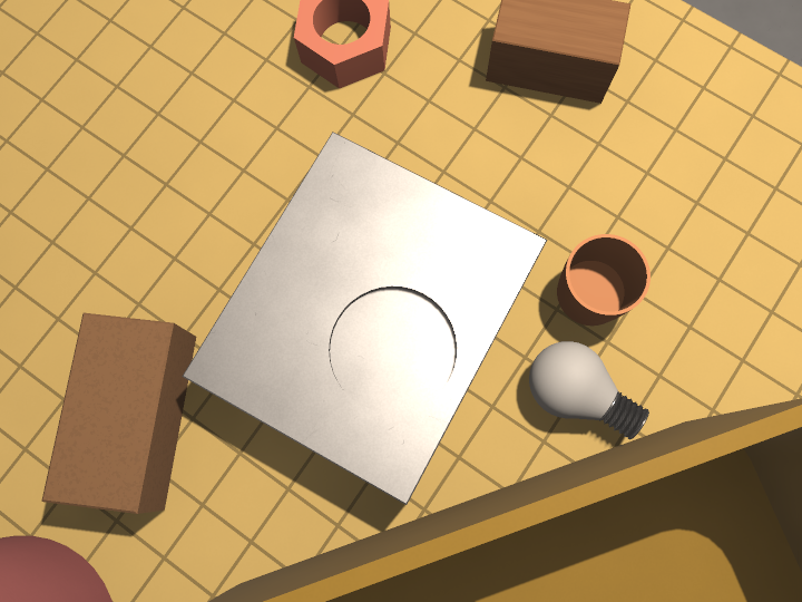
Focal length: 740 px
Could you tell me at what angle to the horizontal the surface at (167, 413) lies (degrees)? 90
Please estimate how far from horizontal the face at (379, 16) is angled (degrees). 1
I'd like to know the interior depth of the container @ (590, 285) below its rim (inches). 1.0
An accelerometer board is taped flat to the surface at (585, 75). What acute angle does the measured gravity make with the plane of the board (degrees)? 0
